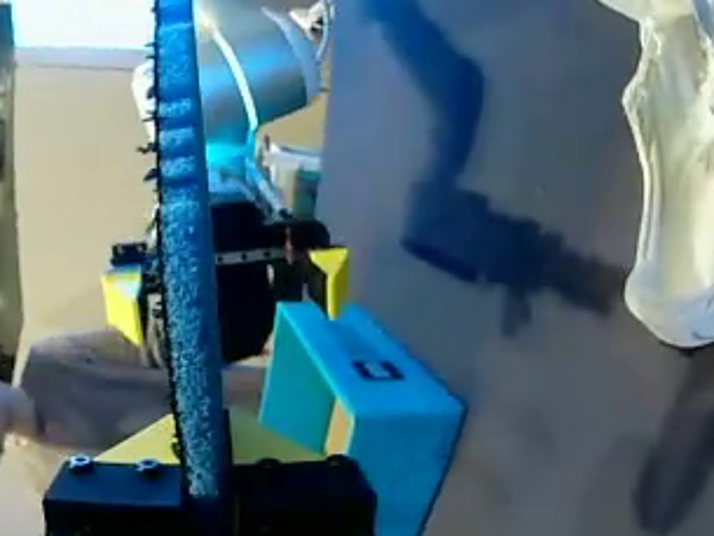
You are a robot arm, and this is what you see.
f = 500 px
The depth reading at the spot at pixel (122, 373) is 1.00 meters.
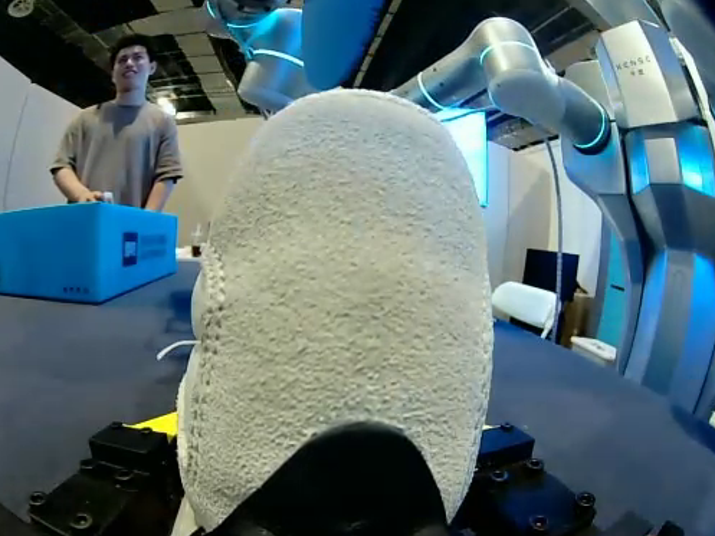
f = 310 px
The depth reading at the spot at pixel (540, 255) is 2.31 meters.
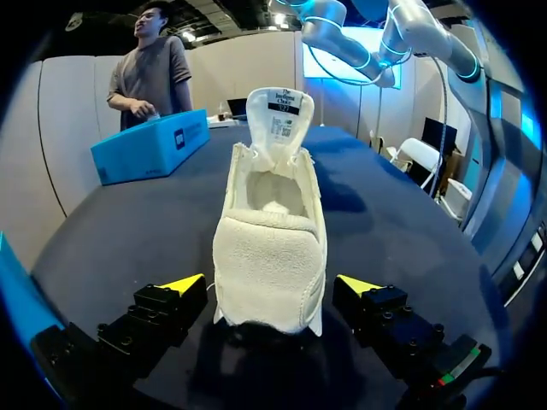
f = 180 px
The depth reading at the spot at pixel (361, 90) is 1.59 meters.
